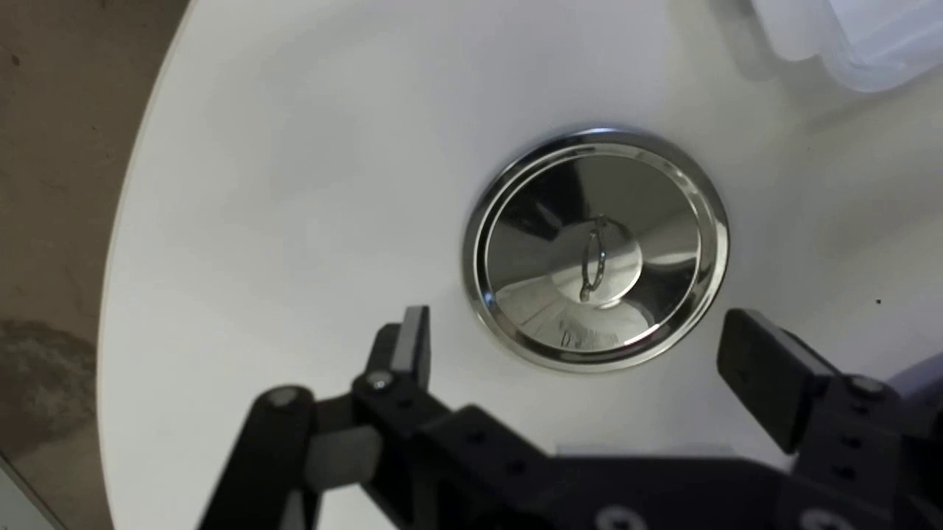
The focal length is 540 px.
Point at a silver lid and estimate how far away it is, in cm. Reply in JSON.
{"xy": [597, 234], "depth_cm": 20.4}
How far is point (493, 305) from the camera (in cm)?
21.6
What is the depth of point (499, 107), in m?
0.192
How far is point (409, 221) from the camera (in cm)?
20.9
